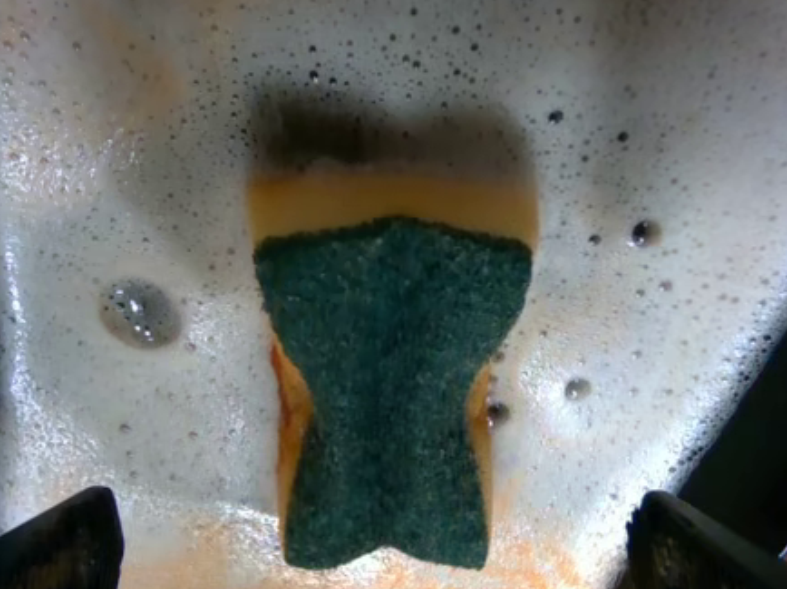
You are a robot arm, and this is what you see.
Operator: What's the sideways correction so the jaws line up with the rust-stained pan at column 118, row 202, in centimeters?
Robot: Left by 5.1 centimeters.
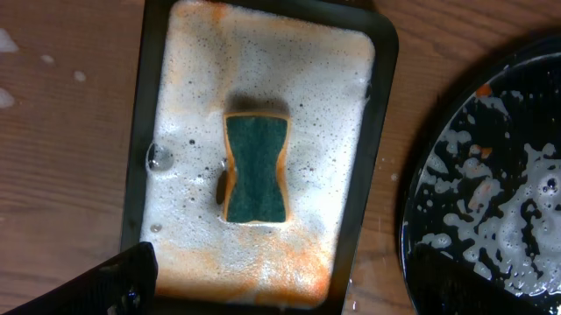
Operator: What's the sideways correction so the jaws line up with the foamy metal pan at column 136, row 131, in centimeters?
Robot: Left by 12.2 centimeters.
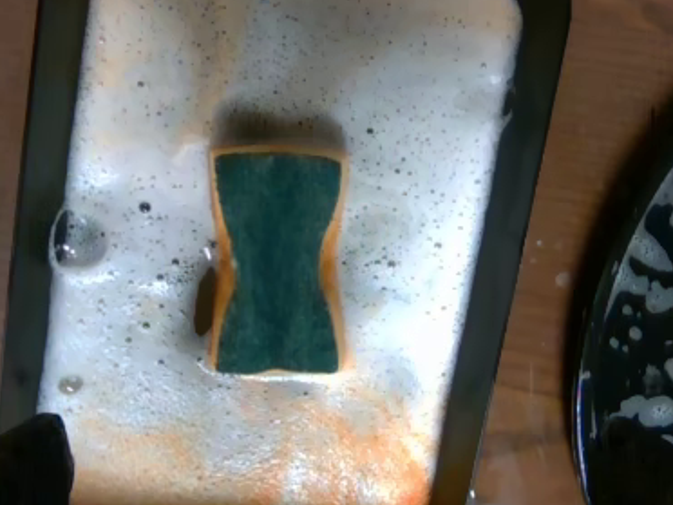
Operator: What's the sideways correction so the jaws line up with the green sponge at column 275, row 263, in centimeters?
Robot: Left by 2.1 centimeters.
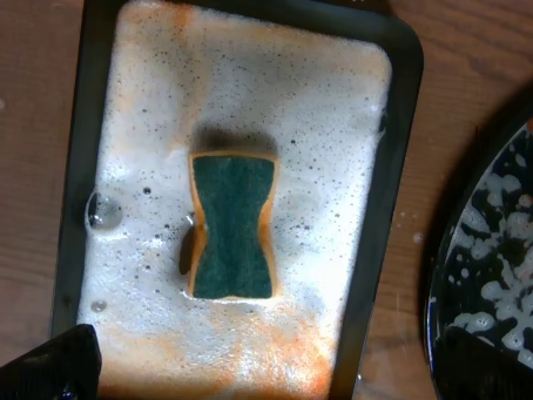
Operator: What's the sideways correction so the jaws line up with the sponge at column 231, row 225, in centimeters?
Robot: Left by 2.1 centimeters.
